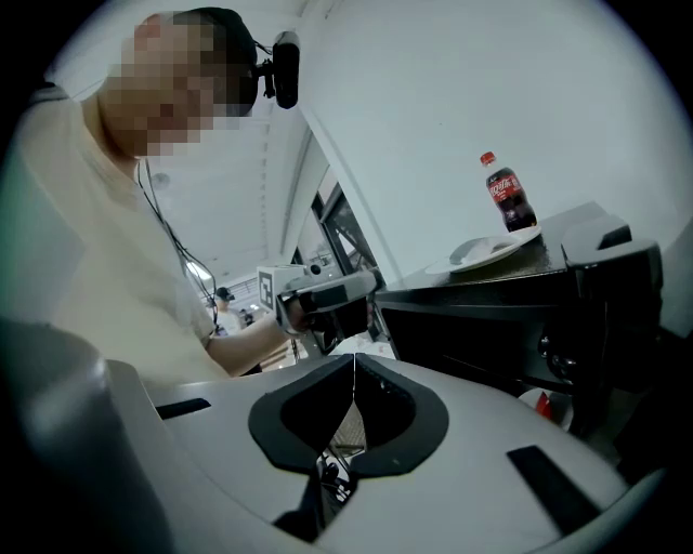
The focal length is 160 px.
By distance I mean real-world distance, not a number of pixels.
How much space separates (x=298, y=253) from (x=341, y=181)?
218.6 centimetres

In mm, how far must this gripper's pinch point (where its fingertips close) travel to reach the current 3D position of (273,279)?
140

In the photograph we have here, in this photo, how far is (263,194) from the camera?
2.185 m

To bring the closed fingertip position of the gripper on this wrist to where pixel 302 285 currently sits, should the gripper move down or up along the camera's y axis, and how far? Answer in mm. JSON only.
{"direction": "up", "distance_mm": 41}

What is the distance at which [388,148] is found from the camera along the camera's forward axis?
0.560 meters

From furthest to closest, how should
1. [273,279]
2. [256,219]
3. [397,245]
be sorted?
[256,219] > [397,245] > [273,279]

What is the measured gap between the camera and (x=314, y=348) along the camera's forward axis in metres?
0.207

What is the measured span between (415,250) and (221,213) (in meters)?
2.820

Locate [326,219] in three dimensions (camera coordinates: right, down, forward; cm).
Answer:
(-29.3, -61.0, 168.2)

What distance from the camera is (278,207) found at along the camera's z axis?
231.3 centimetres

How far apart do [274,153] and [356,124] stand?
142.6 cm

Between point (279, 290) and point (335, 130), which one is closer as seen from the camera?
point (279, 290)

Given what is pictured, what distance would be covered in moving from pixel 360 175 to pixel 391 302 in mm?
726

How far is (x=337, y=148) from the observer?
80.2 centimetres

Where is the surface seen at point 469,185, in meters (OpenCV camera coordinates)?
(0.345, -0.271, 0.392)

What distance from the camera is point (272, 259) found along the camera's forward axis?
411.9 centimetres

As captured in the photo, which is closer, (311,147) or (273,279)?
(273,279)

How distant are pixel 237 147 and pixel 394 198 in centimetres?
191.7

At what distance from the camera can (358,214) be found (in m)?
0.827

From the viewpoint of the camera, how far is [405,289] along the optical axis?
22.7cm

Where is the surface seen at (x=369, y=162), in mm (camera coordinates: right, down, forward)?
(73, -523, 665)

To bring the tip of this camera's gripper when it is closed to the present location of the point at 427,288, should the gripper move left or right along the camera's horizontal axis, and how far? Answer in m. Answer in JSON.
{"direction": "right", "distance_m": 0.092}

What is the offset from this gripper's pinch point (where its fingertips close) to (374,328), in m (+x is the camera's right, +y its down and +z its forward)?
(0.225, 0.513, 1.602)

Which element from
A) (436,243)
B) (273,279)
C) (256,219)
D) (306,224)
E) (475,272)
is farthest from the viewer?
(256,219)

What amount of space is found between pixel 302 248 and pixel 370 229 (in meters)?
1.993

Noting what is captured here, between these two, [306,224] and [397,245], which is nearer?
[397,245]

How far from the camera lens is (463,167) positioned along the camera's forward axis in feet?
1.244
